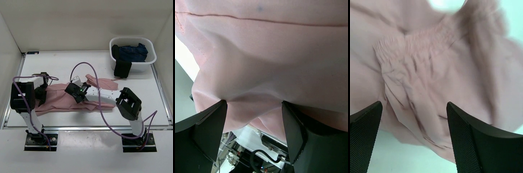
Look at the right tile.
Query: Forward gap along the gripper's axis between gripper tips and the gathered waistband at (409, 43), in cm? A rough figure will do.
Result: 14
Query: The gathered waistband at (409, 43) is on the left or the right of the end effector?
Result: left
